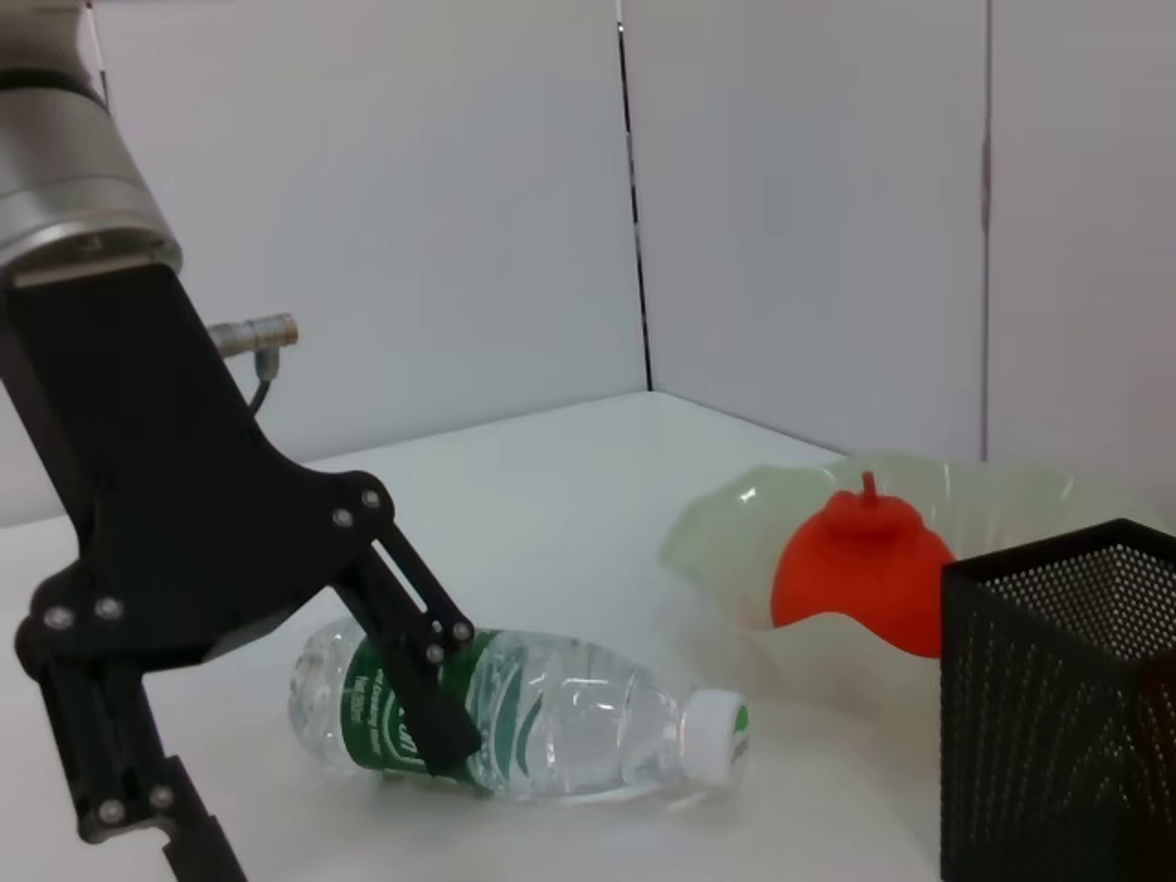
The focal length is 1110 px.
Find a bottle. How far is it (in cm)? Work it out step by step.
Position in the image: (517, 713)
Edge pixels: (287, 694), (746, 736)
Size in pixels = sqrt((746 - 287)**2 + (736 - 694)**2) = 461 px
Physical size ~ 18.1 cm
Depth = focal length * physical size / size in pixels = 1110 * 18.1 / 461 = 43.6 cm
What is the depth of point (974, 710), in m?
0.327
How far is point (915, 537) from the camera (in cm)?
48.2
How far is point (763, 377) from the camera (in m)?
0.856
